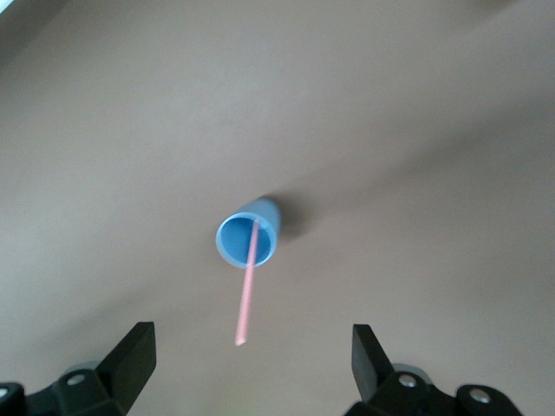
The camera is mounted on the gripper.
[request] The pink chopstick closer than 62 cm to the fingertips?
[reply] yes
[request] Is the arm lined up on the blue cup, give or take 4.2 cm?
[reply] no
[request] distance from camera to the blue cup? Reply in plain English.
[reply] The depth is 50.1 cm.
